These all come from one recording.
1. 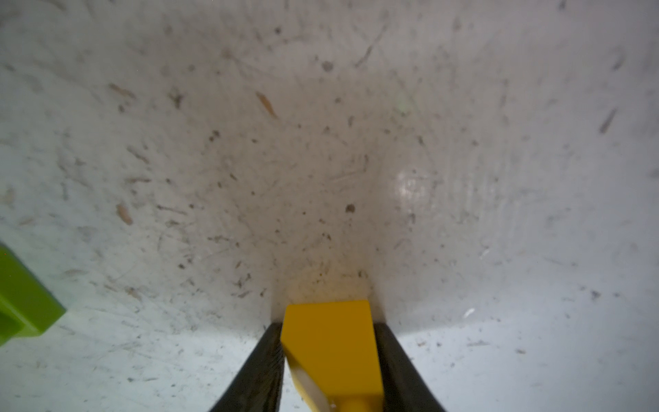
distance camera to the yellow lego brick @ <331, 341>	7 centimetres
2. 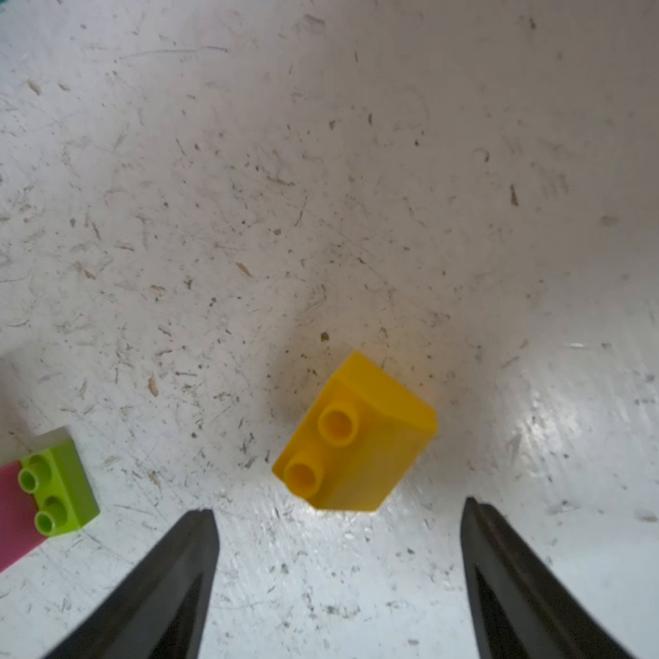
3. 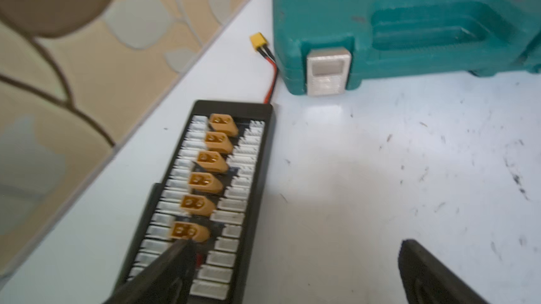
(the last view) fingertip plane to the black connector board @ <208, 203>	3 centimetres
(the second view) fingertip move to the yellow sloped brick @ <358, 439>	1 centimetre to the right, 2 centimetres up, 1 centimetre forward
